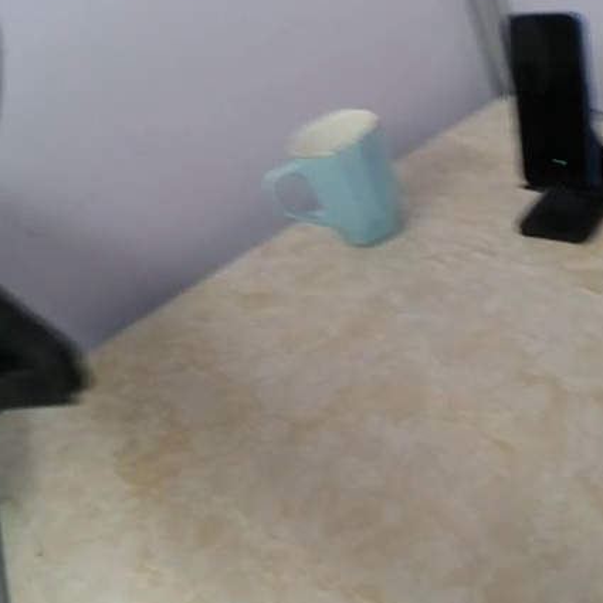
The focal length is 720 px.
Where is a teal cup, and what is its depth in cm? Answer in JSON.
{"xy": [339, 153], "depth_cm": 61.7}
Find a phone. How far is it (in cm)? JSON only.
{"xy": [548, 41], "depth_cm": 53.7}
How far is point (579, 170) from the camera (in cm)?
57.8
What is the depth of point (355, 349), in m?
0.583
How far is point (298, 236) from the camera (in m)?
0.757
